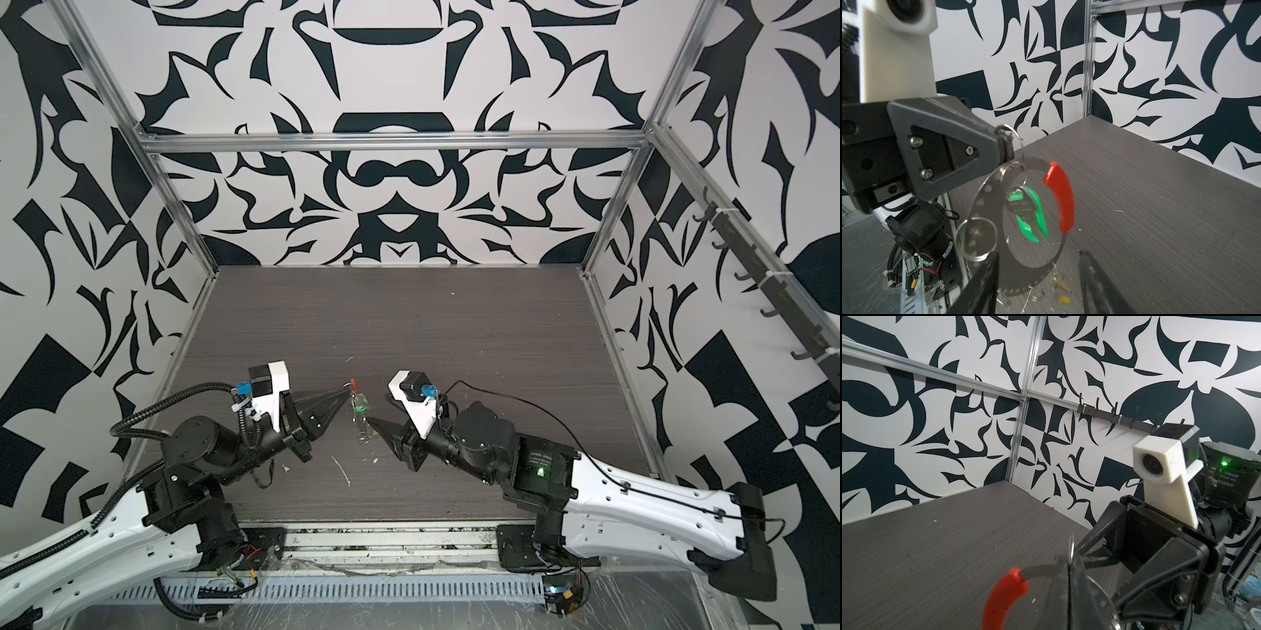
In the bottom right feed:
### Give the 3D distance separating the red sleeve at (1001, 596) and the surface at (1116, 494). Reply in plain English.
The Euclidean distance from the red sleeve at (1001, 596) to the surface at (1116, 494) measures 0.69 m.

### Depth check: is the red sleeve at (1001, 596) in front of the surface at (1065, 567) from the camera's point of view?
no

### What's the distance to the surface at (870, 392) from the camera position? Reply in plain English.
The distance between the lens and the surface at (870, 392) is 0.49 m.

### If I'm looking through this camera, how far away is the surface at (927, 342)? Reply in plain English.
From the viewpoint of this photo, the surface at (927, 342) is 0.53 m away.

### How much distance separates the camera from the surface at (1257, 552)? Reply in plain English.
The range from the camera to the surface at (1257, 552) is 0.50 m.

